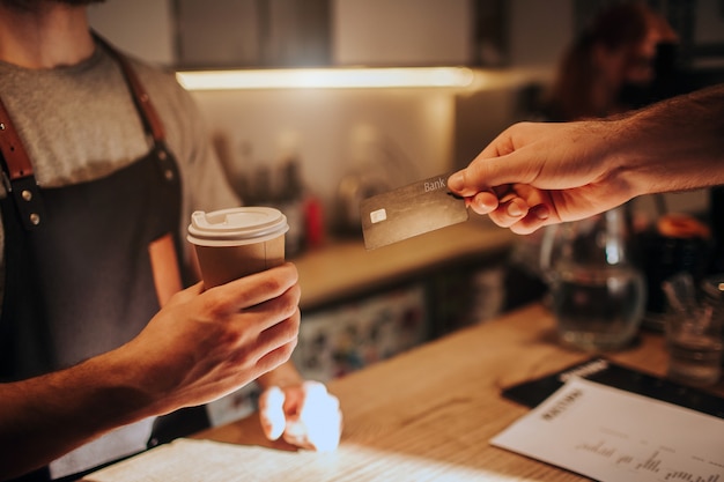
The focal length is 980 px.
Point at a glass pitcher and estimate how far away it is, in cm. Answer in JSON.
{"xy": [593, 281], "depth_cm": 119.8}
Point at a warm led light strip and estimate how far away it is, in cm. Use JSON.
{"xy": [329, 79], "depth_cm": 216.4}
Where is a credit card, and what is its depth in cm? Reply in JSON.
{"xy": [409, 212], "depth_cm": 89.4}
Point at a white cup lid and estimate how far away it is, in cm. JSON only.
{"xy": [236, 225], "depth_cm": 81.9}
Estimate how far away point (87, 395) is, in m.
0.83
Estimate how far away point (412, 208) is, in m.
0.90
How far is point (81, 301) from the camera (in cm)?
106.4
